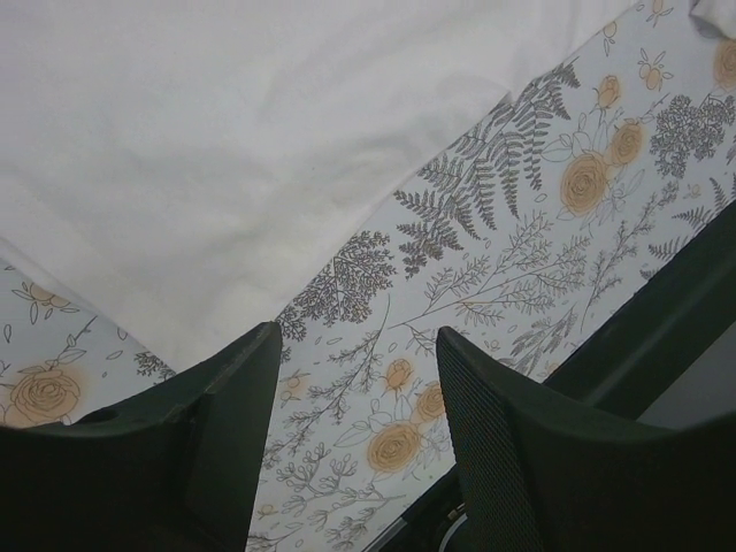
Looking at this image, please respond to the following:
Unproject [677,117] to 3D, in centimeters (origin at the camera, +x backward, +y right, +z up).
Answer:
(-30.8, 22.1, 11.2)

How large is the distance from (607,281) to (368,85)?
0.763 feet

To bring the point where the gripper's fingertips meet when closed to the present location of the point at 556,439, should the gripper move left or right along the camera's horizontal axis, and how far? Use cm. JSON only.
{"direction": "right", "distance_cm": 2.7}

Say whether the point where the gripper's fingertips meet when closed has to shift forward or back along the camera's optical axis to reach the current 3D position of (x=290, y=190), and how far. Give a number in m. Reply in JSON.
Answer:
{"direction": "forward", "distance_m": 0.074}

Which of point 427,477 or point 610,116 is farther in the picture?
point 427,477

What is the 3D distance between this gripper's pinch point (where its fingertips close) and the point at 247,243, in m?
0.098

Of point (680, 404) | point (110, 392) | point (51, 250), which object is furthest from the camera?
point (680, 404)

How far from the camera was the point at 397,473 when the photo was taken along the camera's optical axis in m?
0.312

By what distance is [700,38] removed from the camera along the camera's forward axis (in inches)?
11.55

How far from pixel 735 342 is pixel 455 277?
34.4 cm

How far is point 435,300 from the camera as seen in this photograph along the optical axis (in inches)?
10.94

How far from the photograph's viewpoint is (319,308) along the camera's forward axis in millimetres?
249

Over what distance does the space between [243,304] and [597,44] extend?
25.5 cm

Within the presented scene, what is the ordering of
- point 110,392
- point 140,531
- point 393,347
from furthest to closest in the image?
point 393,347 → point 110,392 → point 140,531

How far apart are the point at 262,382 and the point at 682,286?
38.4 centimetres

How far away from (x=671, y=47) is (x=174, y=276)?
332 mm

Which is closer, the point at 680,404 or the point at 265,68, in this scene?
the point at 265,68

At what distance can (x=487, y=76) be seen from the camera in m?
0.244

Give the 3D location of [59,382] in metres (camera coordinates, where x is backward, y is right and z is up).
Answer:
(-0.210, -0.141, -0.048)

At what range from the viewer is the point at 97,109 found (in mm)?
182

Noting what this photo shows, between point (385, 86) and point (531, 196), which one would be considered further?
point (531, 196)

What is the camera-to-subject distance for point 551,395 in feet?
0.287

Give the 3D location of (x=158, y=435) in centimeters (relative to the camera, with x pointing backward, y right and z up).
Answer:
(-6.3, -2.8, -2.2)

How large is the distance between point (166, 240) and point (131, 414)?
14.9cm

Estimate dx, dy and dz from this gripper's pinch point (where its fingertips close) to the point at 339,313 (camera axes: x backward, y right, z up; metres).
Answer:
(-0.106, -0.009, -0.001)

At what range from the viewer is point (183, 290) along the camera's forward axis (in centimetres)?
21.8

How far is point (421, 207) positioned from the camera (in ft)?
0.833
